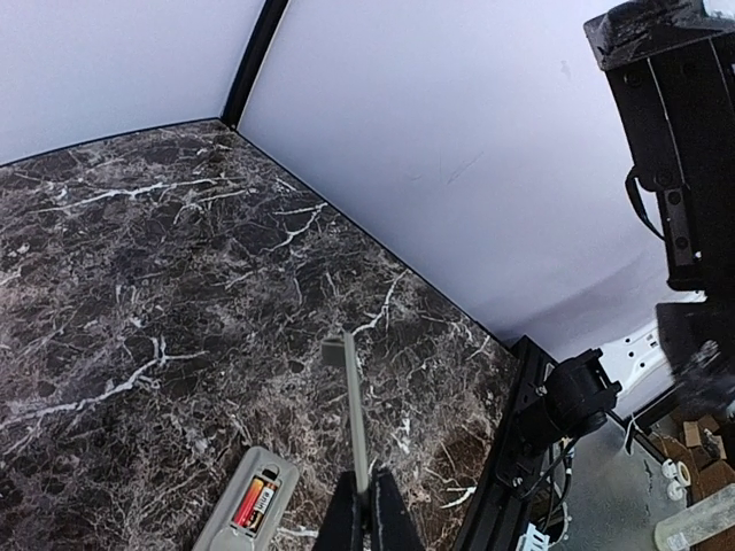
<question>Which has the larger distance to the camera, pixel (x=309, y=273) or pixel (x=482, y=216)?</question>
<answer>Pixel (x=482, y=216) is farther.</answer>
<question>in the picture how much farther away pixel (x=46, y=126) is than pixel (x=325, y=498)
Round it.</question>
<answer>By about 11 cm.</answer>
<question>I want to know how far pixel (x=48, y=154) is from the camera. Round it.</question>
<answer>I'd say 42 cm.</answer>
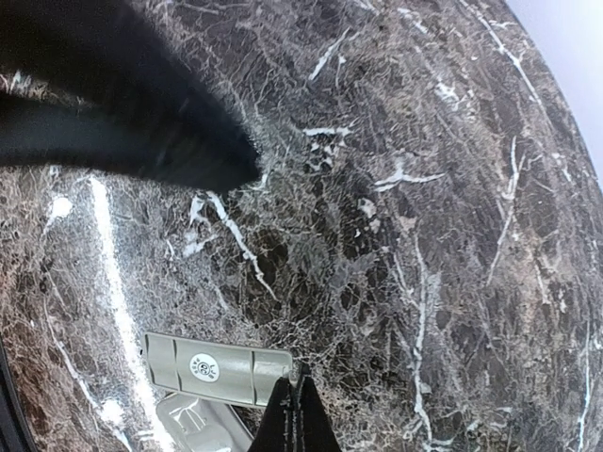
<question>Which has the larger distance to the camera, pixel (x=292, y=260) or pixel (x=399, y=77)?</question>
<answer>Pixel (x=399, y=77) is farther.</answer>
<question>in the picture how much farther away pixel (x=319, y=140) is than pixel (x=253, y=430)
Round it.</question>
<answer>By about 5 cm.</answer>
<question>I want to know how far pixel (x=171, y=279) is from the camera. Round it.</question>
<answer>I'd say 22 cm.</answer>
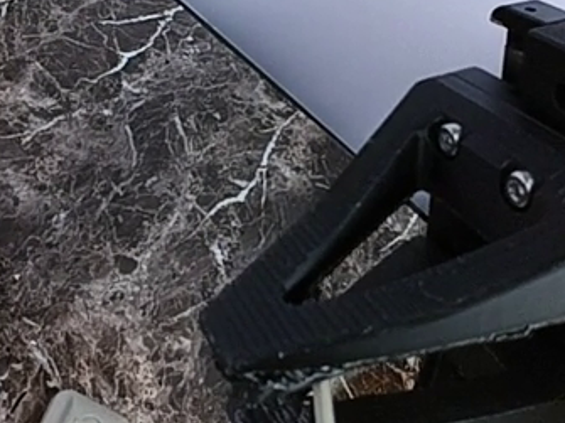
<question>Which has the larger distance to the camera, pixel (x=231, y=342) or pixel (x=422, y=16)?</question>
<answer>Pixel (x=422, y=16) is farther.</answer>
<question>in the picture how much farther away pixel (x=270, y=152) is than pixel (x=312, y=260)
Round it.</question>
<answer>By about 44 cm.</answer>
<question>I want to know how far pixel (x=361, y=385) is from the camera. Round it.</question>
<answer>I'd say 44 cm.</answer>
